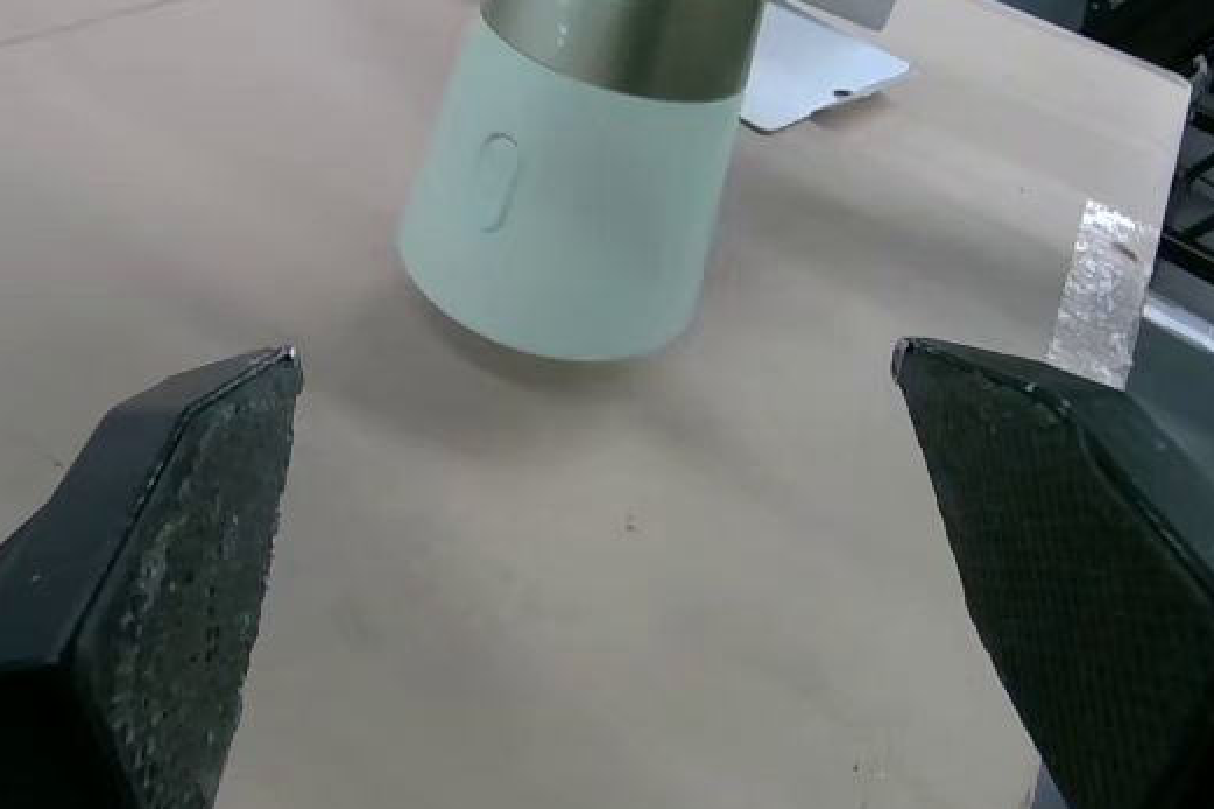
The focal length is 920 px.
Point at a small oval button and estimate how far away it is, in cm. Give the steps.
Location: (495, 178)
Opposite edges: (485, 228), (503, 135)
Span in the image = sqrt((503 - 485)**2 + (228 - 135)**2) = 95 px
Physical span ~ 2.3 cm
Distance = focal length * physical span / span in the image = 920 * 2.3 / 95 = 22.3 cm
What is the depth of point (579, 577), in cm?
21.0
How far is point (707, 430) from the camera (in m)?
0.256
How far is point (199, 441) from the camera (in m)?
0.073
